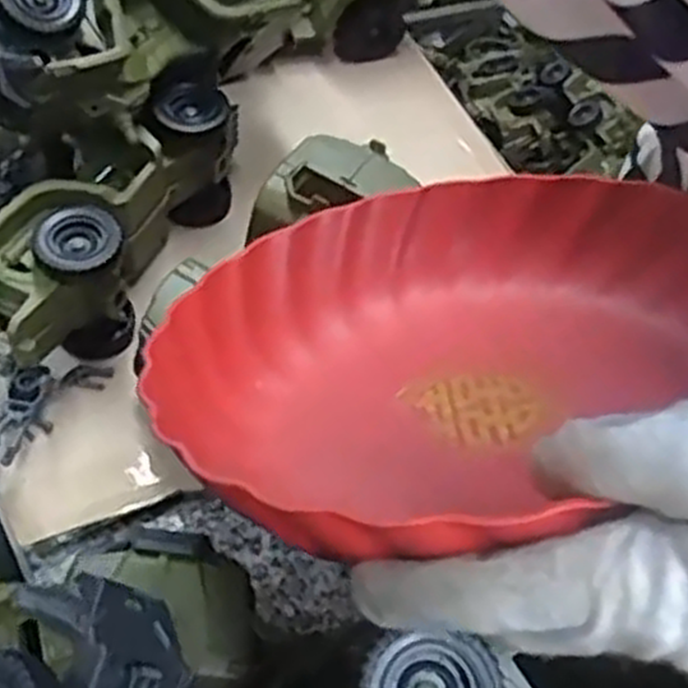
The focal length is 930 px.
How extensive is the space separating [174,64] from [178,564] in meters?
0.28

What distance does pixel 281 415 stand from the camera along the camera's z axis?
391 mm

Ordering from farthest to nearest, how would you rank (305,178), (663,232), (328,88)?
(328,88) > (305,178) > (663,232)

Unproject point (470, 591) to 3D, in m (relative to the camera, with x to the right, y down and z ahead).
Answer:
(0.033, 0.066, 0.250)

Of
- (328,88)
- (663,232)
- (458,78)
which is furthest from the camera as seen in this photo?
(458,78)

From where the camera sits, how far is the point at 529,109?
1.05 metres

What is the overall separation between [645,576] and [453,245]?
0.810ft

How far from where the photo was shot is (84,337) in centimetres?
50.6

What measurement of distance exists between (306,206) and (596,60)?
0.712 ft

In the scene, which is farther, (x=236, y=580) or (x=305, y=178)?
(x=305, y=178)

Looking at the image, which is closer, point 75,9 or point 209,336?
point 209,336

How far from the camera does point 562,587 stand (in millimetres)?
242

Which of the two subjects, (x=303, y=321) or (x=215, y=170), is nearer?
(x=303, y=321)

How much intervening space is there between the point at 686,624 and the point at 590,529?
0.105 feet

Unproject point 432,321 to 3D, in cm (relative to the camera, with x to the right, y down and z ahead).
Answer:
(4.2, -1.1, 44.6)

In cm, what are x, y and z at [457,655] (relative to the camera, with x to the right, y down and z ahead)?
(3.4, 9.3, 28.1)

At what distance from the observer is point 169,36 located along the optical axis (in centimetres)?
51.3

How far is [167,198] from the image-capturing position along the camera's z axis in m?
0.53

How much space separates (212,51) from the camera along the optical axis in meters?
0.52

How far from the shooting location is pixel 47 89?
1.509 ft

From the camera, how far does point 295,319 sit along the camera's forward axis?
0.43m

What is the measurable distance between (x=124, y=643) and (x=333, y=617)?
0.19 m
